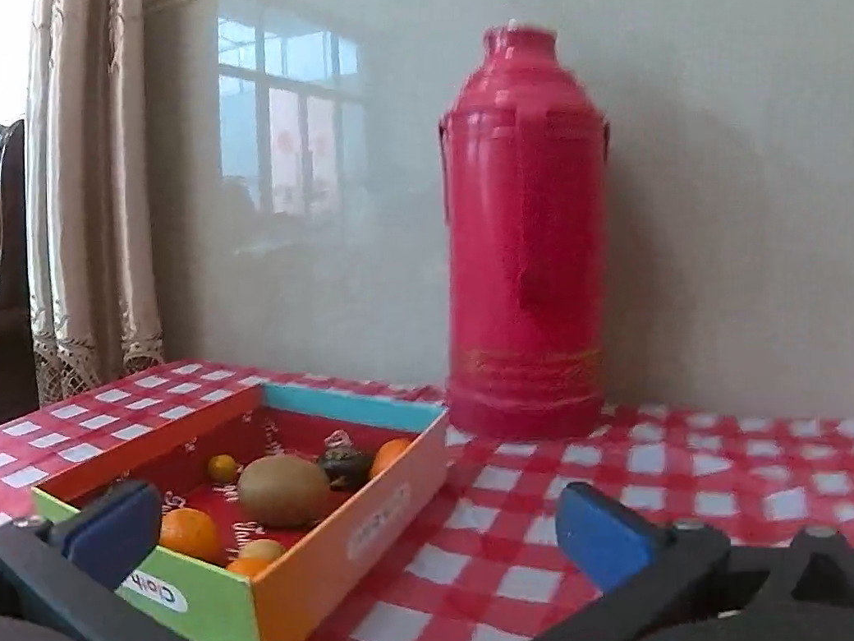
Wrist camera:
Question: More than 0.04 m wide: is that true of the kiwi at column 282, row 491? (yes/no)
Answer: Yes.

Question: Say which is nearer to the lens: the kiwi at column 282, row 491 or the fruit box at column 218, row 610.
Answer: The fruit box.

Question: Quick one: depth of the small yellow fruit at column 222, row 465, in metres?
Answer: 0.442 m.

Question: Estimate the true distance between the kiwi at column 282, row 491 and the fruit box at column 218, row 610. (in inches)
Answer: 5.1 in.

